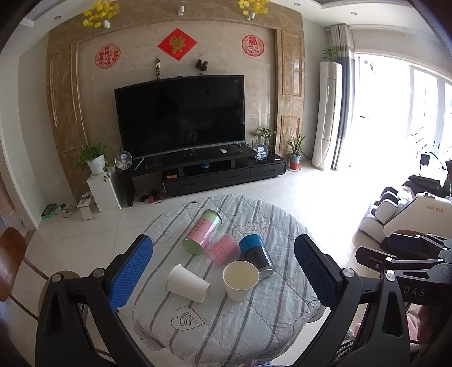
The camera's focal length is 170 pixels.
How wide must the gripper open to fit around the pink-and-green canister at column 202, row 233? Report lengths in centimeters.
6.0 cm
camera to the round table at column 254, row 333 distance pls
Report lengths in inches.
10.2 in
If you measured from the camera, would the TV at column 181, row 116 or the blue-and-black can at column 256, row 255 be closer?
The blue-and-black can
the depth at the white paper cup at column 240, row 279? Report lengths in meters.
0.307 m
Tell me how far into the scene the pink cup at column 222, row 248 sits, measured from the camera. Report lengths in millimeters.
416 mm
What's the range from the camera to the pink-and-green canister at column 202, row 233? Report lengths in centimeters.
45.2 cm
